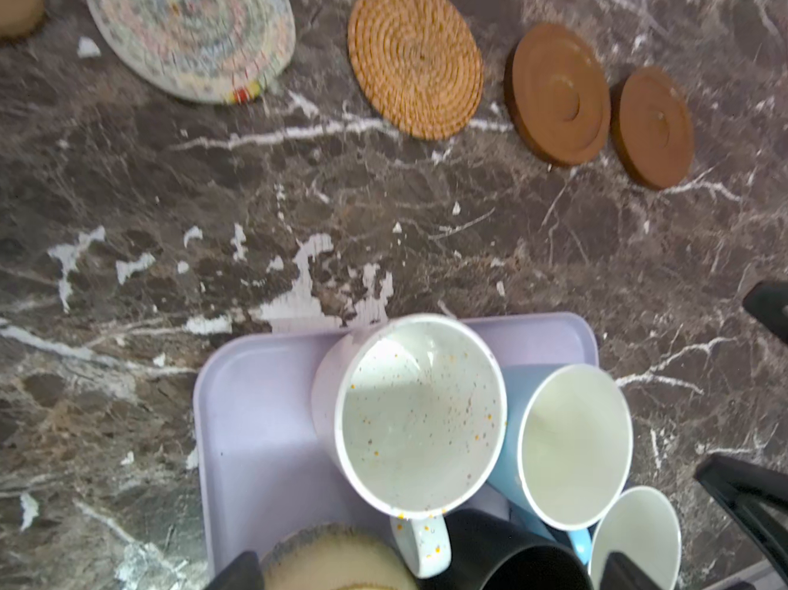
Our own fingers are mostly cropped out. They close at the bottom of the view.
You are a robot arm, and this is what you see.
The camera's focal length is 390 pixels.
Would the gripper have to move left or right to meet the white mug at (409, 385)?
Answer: left
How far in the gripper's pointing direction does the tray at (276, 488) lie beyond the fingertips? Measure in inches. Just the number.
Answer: 4.8
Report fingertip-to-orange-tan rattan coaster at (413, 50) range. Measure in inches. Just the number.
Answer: 12.6
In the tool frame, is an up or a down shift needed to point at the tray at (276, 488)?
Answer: down
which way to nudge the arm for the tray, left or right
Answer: left
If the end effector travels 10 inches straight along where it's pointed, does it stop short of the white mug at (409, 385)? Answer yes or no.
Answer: no
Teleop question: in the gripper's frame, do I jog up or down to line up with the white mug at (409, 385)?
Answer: down
